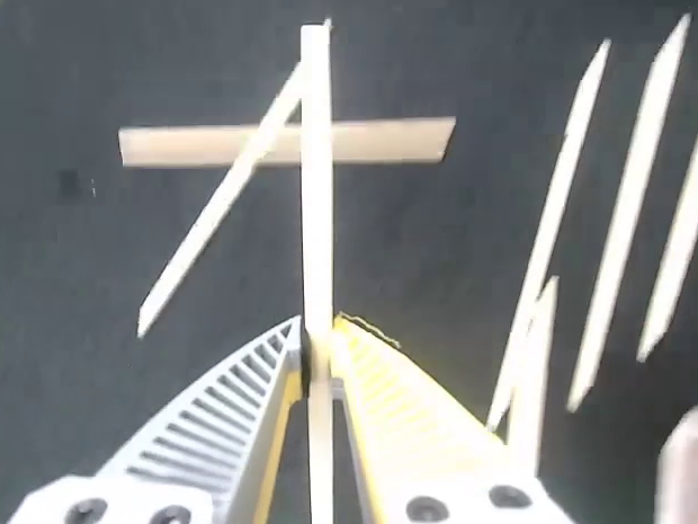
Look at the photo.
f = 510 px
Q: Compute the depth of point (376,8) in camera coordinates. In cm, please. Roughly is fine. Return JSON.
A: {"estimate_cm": 33}
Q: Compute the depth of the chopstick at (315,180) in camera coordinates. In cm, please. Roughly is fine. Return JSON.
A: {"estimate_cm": 13}
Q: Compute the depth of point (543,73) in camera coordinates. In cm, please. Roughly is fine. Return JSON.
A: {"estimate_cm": 31}
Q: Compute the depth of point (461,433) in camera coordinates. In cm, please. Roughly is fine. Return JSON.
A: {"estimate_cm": 9}
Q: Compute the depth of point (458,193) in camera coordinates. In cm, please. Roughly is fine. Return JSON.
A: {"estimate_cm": 30}
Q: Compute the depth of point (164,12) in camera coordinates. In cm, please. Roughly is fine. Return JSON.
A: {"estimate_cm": 34}
